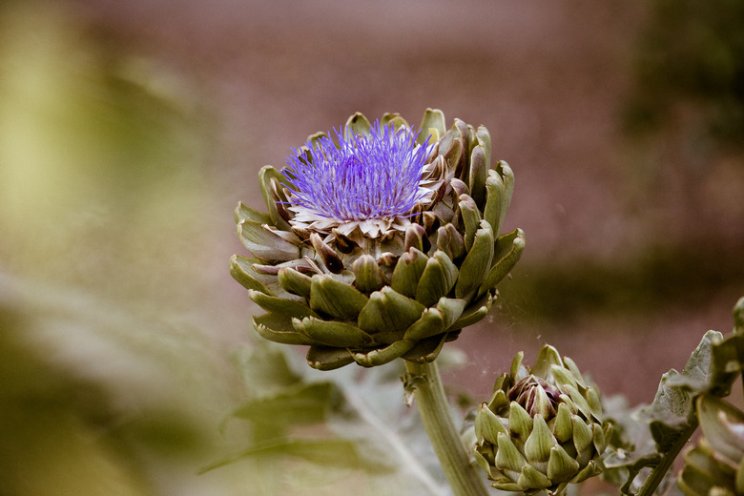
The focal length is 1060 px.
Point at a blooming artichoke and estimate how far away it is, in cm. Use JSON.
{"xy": [379, 240], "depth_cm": 46.8}
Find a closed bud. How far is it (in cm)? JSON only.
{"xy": [540, 426], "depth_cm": 43.3}
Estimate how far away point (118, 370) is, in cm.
61.9
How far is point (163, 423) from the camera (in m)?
0.610
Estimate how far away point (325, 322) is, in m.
0.442
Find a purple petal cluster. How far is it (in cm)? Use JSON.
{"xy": [359, 175], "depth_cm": 48.3}
